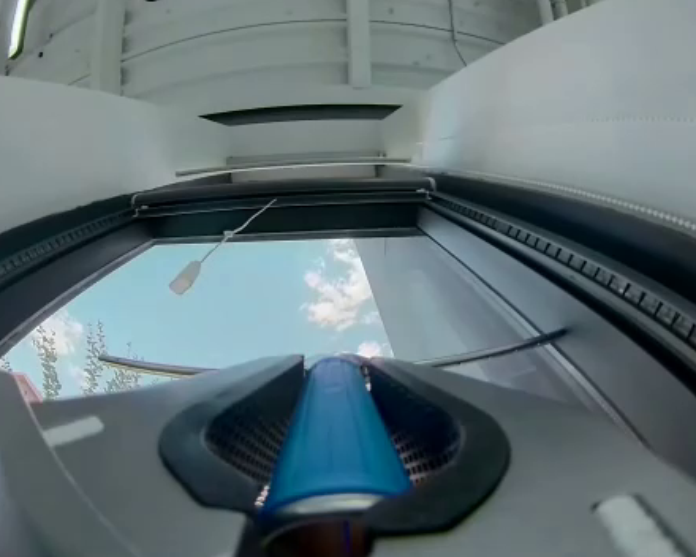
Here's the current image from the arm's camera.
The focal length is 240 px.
Determine the distance from the surface at column 298, row 241 to the surface at column 282, row 83. Use a full sentence. -> Going straight from the surface at column 298, row 241 to the surface at column 282, row 83 covers 124.2cm.
From the camera, how far is the surface at column 298, row 241? Use a full sentence. -> From the viewpoint of this photo, the surface at column 298, row 241 is 52.1cm away.
What's nearer the camera in this picture, the surface at column 537, row 76 or the surface at column 282, row 83? Use a full sentence. -> Out of the surface at column 537, row 76 and the surface at column 282, row 83, closest to the camera is the surface at column 537, row 76.
Could you check if the surface at column 402, row 225 is closer to the camera than 20cm? -> No
Estimate the camera's range to the surface at column 250, row 37. Use a full sentence. -> The distance between the lens and the surface at column 250, row 37 is 92.8cm.
